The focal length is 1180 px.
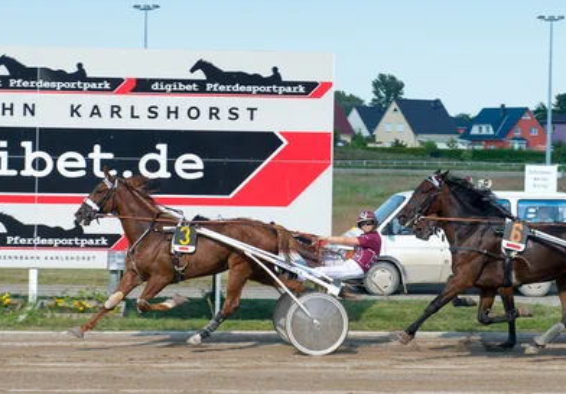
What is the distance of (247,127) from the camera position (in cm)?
1520

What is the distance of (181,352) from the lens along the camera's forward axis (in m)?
12.4

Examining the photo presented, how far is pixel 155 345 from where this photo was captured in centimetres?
1301

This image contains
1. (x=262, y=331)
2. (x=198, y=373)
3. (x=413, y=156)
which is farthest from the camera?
(x=413, y=156)

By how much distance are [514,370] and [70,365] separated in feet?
14.0

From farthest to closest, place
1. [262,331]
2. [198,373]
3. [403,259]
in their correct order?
[403,259] → [262,331] → [198,373]

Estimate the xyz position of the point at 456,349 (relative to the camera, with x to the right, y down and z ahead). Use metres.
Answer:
(1.88, 1.65, 12.69)

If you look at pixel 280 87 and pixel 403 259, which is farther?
pixel 403 259

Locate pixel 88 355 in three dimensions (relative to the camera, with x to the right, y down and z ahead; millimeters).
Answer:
(-1986, 1624, 12091)

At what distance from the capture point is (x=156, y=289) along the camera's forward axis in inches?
497

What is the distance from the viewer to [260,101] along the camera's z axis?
15163 millimetres

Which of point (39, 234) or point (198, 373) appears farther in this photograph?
point (39, 234)

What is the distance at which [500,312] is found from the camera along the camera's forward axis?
16.5 metres

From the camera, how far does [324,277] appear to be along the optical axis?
1250 cm

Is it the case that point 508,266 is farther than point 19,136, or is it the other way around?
point 19,136

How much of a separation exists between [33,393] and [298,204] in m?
6.04

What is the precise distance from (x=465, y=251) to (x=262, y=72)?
4.23 metres

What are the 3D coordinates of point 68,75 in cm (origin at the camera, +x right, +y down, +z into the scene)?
(-274, -155, 1519)

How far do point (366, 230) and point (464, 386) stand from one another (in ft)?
8.99

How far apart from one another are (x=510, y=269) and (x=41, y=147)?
6384 mm

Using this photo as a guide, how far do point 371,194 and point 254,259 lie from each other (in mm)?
28099

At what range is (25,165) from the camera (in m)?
15.2

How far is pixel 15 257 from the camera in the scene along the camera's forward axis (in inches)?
597
